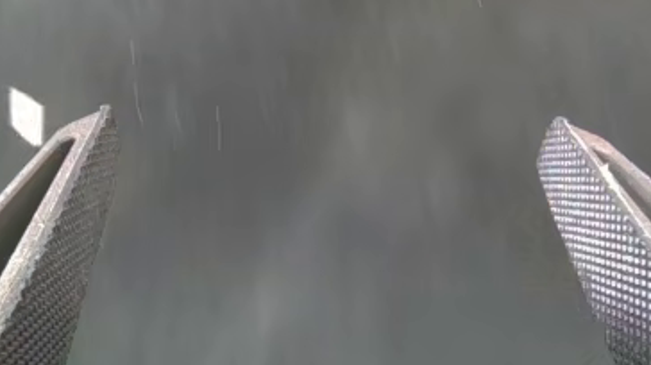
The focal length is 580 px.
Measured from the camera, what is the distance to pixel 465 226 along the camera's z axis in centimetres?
25.8

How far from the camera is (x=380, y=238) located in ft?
0.851

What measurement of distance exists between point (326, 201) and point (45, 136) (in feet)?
0.451

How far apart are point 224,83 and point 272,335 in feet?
0.382

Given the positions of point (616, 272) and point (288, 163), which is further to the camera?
point (288, 163)

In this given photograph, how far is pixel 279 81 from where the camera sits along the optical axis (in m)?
0.265

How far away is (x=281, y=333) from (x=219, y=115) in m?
0.102

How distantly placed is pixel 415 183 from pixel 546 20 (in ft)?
0.299

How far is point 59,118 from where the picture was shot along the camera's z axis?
0.881 feet

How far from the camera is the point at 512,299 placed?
25.6 cm

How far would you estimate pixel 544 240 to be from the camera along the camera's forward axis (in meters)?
0.256

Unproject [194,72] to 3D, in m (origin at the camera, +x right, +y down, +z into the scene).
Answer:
(-0.062, -0.051, 0.266)

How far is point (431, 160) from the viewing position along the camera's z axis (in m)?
0.260

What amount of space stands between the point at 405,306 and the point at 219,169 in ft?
0.338

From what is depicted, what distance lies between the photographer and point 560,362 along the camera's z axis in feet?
0.833

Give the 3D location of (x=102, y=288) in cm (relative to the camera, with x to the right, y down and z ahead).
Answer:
(-10.4, 4.9, 26.4)

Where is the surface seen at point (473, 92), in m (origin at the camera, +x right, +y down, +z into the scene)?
(0.064, -0.040, 0.260)

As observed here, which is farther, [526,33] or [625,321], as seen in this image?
[526,33]

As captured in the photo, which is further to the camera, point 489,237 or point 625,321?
point 489,237

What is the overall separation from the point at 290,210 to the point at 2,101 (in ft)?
0.494

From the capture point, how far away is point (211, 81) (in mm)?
266
